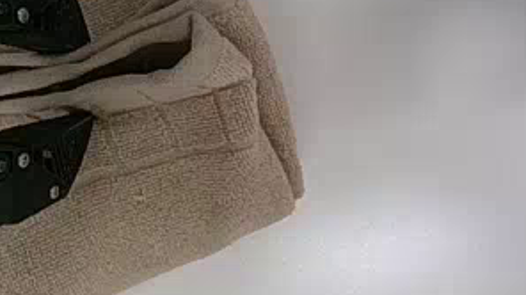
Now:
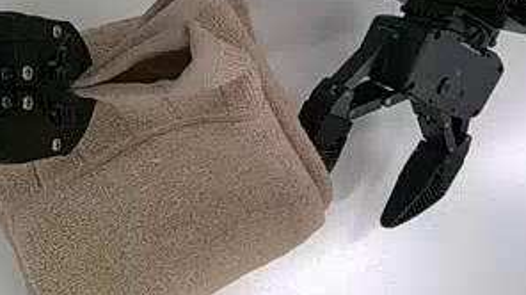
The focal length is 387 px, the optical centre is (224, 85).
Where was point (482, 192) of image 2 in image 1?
out of view
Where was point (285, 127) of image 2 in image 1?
moved
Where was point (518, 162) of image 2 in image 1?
out of view
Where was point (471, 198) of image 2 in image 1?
out of view
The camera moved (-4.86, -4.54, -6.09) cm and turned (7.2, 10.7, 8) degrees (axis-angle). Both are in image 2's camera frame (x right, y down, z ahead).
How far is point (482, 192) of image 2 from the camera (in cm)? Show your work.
Same point in image 1: out of view, so can't triangulate
Depth: about 41.5 cm
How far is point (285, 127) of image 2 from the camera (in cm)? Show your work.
Same point in image 1: it moved, so can't triangulate
Depth: about 24.9 cm
